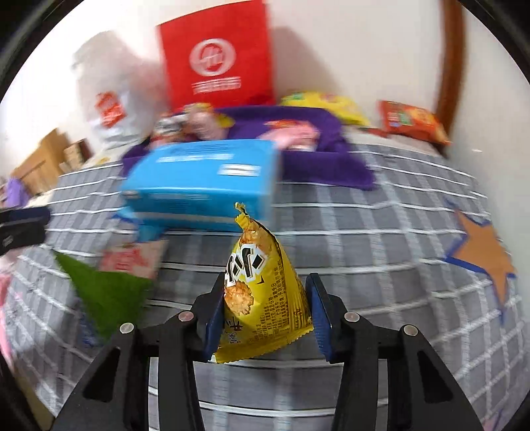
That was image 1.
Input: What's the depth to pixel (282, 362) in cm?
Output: Its depth is about 11.3 cm.
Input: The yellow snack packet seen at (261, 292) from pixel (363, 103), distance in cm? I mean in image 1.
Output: My estimate is 54.5 cm.
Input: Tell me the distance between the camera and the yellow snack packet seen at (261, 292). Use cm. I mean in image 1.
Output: Maybe 8.6 cm.
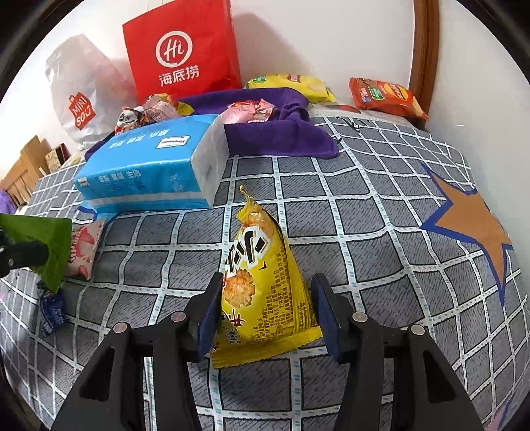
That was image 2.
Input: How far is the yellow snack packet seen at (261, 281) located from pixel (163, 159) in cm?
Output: About 11.1 cm apart.
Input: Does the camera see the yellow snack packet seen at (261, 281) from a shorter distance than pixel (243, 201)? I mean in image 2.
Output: yes
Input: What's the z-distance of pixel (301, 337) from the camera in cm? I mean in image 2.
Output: 8.9 cm, roughly.
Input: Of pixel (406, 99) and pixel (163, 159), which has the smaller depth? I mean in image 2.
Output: Pixel (163, 159).
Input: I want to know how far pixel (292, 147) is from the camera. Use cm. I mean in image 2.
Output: It's about 21.1 cm away.
